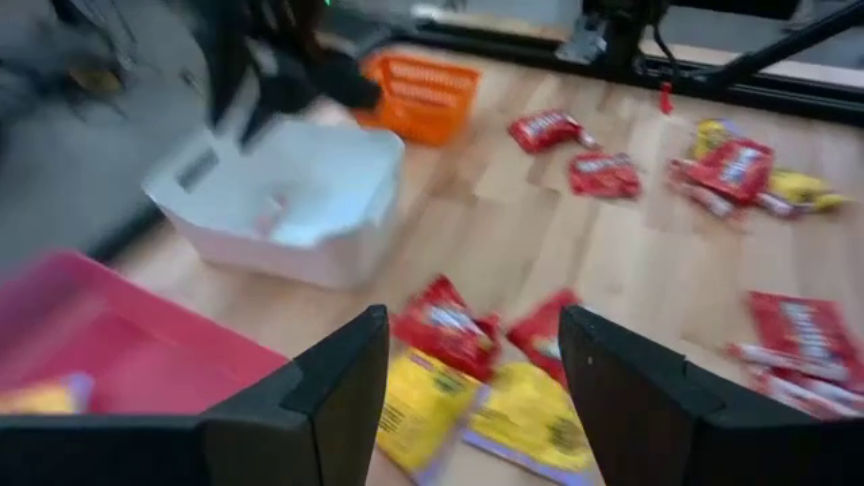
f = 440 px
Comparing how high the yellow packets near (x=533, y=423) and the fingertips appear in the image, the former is lower.
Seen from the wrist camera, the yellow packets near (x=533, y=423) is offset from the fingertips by 5.6 centimeters to the right.
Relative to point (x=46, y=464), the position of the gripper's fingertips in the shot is higher.
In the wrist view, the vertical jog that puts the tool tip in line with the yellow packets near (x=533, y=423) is 15.7 centimeters down.
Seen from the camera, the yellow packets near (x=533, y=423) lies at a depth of 29.5 centimeters.
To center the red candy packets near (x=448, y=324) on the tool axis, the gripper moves 0.1 centimeters to the left and 11.7 centimeters down.
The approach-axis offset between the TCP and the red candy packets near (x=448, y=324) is 20.2 centimeters.
